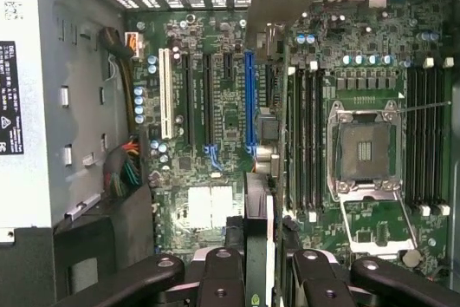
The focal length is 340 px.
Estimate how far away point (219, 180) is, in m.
0.345
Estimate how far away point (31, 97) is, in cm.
19.3
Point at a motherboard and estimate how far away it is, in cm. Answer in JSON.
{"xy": [365, 90], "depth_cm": 34.3}
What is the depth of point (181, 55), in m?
0.331
